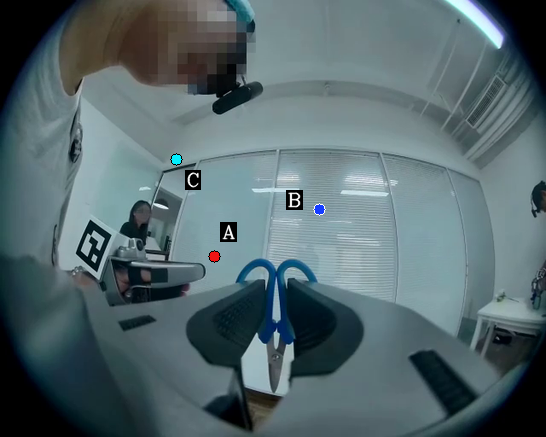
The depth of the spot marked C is 66.2 inches.
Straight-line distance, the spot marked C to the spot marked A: 68.3 inches.
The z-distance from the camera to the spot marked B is 40.8 inches.
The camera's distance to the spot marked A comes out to 43.3 inches.
